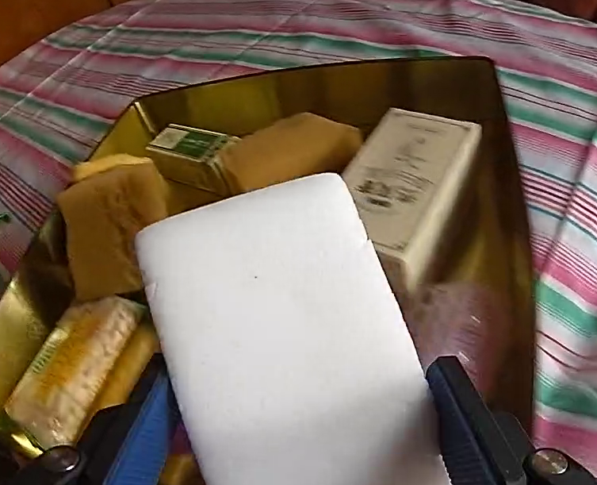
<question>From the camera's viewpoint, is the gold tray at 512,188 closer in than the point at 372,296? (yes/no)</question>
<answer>No.</answer>
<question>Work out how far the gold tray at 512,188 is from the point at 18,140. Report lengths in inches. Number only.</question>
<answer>21.2</answer>
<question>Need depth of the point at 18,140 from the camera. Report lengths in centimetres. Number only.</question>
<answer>51.1</answer>
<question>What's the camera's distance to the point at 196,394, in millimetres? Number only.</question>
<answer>104</answer>
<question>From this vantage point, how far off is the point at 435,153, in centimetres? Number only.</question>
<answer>23.0</answer>
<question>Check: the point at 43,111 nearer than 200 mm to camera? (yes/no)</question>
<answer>No.</answer>
